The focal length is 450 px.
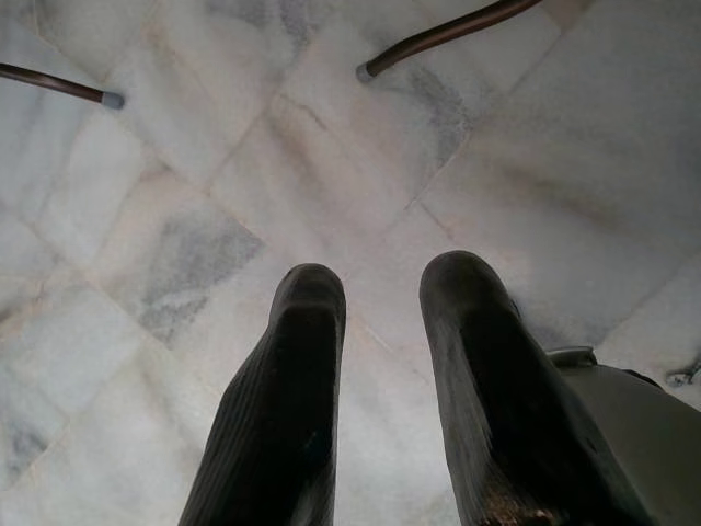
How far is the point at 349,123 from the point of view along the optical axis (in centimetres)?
65.2

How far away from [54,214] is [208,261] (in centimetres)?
32.2

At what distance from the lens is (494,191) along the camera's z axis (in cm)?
60.9

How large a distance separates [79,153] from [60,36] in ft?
0.71

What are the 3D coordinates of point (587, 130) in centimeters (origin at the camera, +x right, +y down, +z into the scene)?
(30.6, -17.3, 58.3)

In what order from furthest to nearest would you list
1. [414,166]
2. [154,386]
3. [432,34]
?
[154,386], [414,166], [432,34]

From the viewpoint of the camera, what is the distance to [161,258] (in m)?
0.73

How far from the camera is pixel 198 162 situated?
27.88 inches

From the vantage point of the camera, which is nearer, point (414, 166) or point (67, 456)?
point (414, 166)

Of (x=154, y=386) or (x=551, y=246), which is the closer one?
(x=551, y=246)

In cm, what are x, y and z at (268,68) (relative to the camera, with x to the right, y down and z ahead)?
(-13.0, -29.5, 67.7)

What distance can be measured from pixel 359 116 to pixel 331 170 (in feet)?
0.29

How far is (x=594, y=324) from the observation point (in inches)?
22.95

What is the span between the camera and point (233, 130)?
2.274ft

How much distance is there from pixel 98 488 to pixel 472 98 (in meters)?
0.88

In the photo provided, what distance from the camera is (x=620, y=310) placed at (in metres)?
0.58

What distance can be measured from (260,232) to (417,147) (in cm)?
26.8

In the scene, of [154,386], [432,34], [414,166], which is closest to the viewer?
[432,34]

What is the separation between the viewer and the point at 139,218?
2.419 ft

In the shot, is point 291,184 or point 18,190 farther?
point 18,190

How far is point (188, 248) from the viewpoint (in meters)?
0.72

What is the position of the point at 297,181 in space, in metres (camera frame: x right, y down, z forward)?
(-0.086, -0.122, 0.671)

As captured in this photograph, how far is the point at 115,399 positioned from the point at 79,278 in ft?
0.71
